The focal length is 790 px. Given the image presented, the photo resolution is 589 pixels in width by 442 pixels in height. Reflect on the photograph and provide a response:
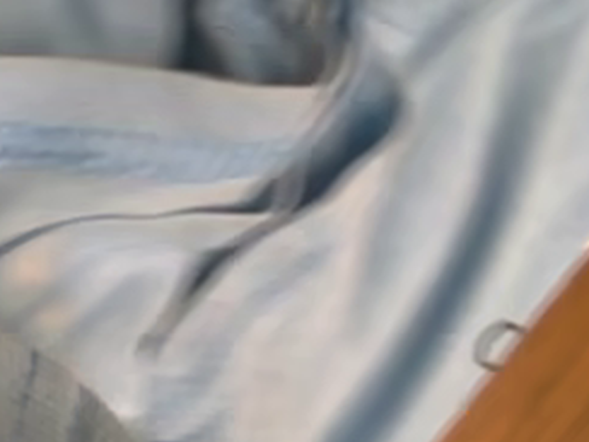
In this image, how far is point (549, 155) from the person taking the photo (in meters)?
0.198

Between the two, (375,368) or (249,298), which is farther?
(375,368)

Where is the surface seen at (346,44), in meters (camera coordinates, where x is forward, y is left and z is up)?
(0.159, -0.009, 0.033)

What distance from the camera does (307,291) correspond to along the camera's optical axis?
16.6 cm

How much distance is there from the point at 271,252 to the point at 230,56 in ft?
0.126

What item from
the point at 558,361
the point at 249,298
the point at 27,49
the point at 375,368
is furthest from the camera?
the point at 558,361

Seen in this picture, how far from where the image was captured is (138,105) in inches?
5.28

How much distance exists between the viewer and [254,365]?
162mm

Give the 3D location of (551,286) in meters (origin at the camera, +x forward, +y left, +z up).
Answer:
(0.211, -0.064, -0.017)

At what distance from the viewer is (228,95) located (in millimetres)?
144

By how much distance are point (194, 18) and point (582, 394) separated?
18.8 centimetres

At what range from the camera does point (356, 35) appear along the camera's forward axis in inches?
6.30

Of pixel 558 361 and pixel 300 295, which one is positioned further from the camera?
pixel 558 361

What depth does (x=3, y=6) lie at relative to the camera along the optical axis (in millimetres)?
125

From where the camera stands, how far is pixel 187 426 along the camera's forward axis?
5.99 inches

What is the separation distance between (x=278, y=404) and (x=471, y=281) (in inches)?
2.24

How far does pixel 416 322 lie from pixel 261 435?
0.152 feet

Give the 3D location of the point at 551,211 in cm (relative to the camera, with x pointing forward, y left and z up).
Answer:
(20.3, -6.1, 0.2)

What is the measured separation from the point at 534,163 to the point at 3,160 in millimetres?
125

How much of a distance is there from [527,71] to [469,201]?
3.1cm

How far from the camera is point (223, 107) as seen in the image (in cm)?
14.4

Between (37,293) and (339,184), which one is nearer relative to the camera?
(37,293)

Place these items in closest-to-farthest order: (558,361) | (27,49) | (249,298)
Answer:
(27,49), (249,298), (558,361)
